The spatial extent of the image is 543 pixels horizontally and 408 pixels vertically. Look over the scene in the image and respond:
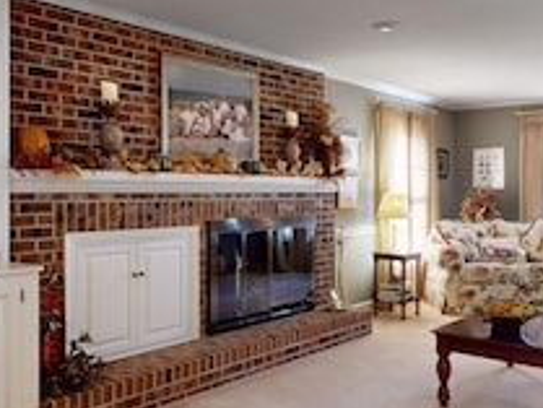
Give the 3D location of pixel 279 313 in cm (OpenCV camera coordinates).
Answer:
(7, 85, 505)

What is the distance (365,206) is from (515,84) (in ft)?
6.37

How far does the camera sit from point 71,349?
3625 millimetres

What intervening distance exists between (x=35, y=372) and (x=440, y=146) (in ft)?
19.2

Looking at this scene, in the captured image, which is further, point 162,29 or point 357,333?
point 357,333

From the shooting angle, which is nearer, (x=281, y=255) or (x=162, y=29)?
(x=162, y=29)

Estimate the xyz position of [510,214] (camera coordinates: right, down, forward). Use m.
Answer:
(2.89, 0.12, 7.56)

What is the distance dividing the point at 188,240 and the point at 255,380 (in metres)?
1.03

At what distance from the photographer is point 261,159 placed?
5.03 metres

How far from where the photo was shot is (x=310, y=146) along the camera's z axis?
5.46m

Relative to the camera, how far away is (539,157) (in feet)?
23.7

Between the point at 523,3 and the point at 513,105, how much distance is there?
4202 mm

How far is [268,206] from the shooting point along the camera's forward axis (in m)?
5.03

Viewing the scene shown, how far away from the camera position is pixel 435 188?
750 centimetres

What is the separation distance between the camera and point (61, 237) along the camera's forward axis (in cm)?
360

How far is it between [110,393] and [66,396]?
9.5 inches

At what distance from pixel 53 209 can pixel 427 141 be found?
4905 millimetres

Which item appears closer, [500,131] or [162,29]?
[162,29]

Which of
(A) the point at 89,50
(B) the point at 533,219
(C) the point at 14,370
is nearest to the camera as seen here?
(C) the point at 14,370

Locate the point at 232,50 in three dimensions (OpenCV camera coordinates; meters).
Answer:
(-0.28, -1.13, 4.71)

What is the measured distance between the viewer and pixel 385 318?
6.13 m

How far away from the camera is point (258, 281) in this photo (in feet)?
16.1

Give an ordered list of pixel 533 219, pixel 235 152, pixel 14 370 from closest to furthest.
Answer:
pixel 14 370 → pixel 235 152 → pixel 533 219
